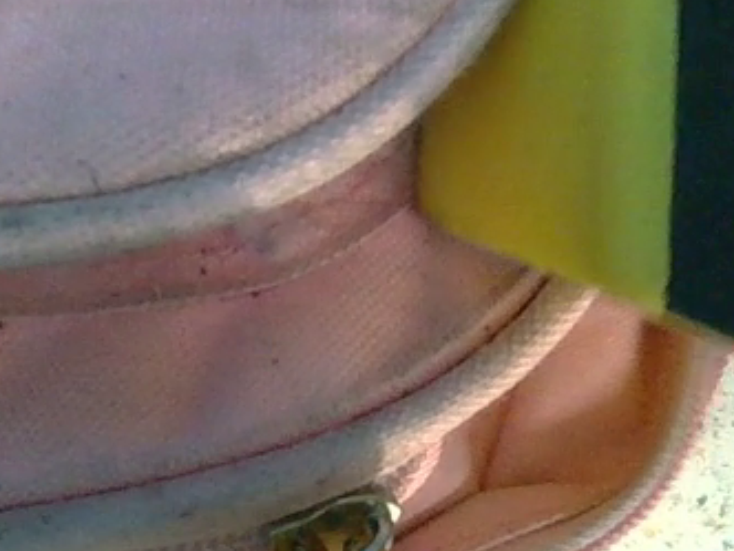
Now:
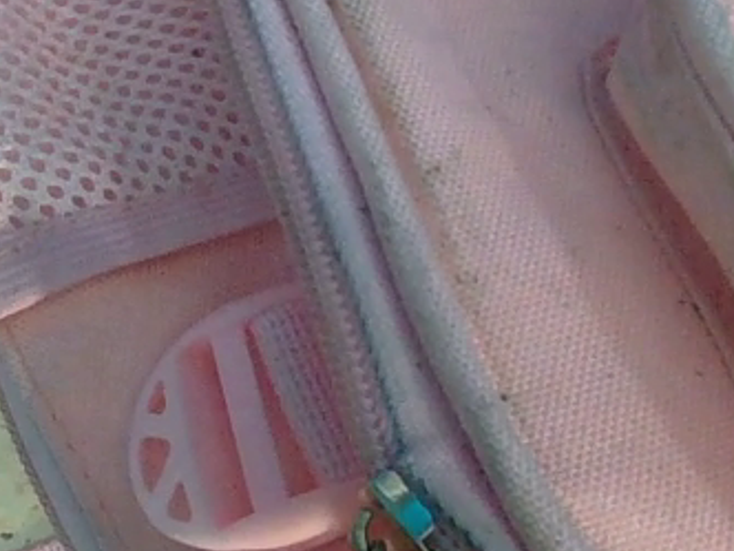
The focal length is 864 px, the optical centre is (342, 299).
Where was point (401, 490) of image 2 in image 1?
moved
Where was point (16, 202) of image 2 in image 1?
out of view
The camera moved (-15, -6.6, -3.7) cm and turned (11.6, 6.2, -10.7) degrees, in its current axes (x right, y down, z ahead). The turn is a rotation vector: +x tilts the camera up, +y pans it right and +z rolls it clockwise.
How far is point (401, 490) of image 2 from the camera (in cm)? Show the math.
Match in image 1: it moved, so can't triangulate
Estimated depth ≈ 8.8 cm
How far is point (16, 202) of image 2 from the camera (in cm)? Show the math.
Match in image 1: out of view, so can't triangulate
Estimated depth ≈ 12.3 cm
